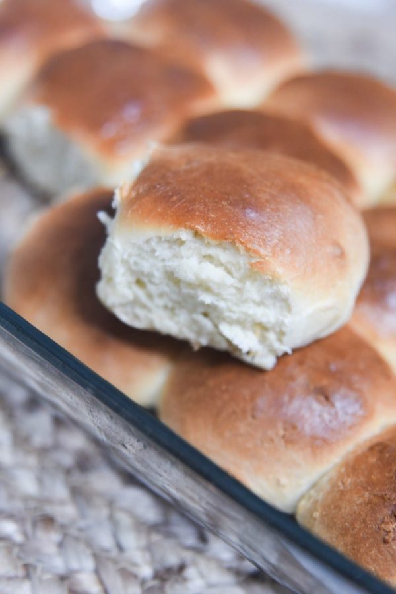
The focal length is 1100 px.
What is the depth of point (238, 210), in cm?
27.8
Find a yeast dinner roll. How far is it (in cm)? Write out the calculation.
Location: (233, 251)
Edges: (109, 239), (366, 264)
Apparent size = √((366 - 109)² + (264 - 239)²) = 258 px
Real size ≈ 6.7 cm
Depth = focal length × real size / apparent size = 1100 × 6.7 / 258 = 28.6 cm
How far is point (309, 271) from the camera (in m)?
0.280
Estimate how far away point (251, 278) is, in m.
0.276
